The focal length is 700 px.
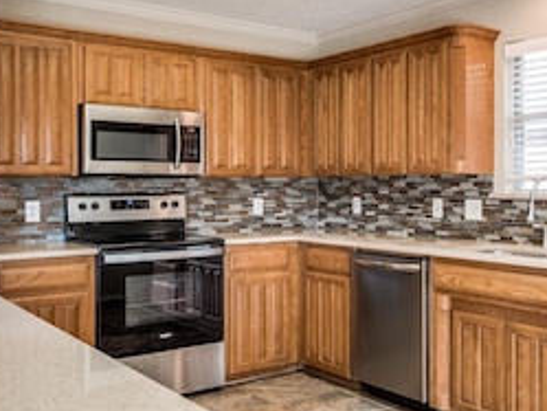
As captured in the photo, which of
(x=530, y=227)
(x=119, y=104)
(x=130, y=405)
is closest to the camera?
(x=130, y=405)

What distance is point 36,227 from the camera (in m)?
4.41

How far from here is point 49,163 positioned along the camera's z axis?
421 centimetres

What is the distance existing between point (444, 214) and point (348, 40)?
1.64m

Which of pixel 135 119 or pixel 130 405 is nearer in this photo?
pixel 130 405

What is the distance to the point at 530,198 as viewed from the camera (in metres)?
3.74

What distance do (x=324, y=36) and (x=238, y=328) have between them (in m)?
2.39

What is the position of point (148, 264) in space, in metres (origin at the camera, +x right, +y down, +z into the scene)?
(-0.69, 0.34, 4.10)

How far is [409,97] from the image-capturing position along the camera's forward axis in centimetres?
424

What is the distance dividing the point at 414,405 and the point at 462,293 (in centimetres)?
74

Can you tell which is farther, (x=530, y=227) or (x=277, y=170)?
(x=277, y=170)

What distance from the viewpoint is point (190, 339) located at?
4.26 m

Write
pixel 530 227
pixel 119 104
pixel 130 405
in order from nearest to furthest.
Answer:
pixel 130 405
pixel 530 227
pixel 119 104

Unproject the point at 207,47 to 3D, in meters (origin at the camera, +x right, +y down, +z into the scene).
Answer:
(-0.43, -1.09, 4.88)

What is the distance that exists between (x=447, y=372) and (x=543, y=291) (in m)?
0.80

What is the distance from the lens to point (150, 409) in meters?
1.17

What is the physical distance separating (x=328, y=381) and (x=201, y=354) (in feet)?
2.72

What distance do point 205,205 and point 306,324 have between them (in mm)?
1128

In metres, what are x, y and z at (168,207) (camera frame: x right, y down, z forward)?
(-0.69, 0.01, 4.83)

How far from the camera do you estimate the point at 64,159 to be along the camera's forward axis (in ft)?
14.0

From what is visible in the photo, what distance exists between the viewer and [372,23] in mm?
4919

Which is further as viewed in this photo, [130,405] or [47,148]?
[47,148]

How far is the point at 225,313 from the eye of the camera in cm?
439
